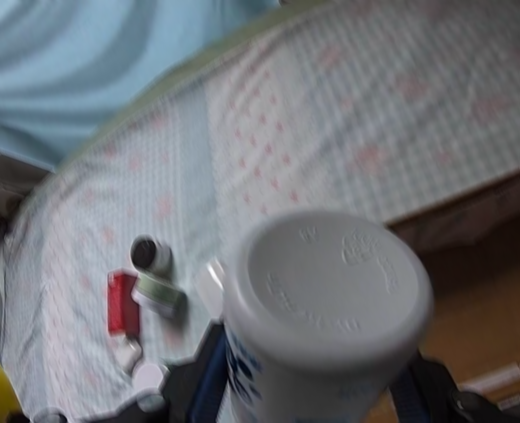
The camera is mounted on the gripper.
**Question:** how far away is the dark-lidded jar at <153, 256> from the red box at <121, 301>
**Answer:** approximately 0.100 m

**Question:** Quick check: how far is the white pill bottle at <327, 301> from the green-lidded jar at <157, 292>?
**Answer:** approximately 0.461 m

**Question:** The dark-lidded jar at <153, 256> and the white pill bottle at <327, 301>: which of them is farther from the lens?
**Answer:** the dark-lidded jar

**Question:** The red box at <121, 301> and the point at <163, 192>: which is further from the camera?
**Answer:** the point at <163, 192>

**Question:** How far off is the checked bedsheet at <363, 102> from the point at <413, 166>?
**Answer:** approximately 0.123 m

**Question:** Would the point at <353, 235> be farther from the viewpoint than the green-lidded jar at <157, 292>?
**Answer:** no

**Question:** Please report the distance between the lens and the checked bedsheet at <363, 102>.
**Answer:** approximately 0.454 m

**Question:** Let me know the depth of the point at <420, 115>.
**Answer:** approximately 0.399 m

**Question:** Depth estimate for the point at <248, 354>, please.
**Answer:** approximately 0.075 m

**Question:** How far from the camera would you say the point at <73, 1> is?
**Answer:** approximately 0.753 m

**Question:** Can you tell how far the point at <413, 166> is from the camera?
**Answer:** approximately 0.387 m

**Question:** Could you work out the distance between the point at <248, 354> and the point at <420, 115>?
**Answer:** approximately 0.410 m

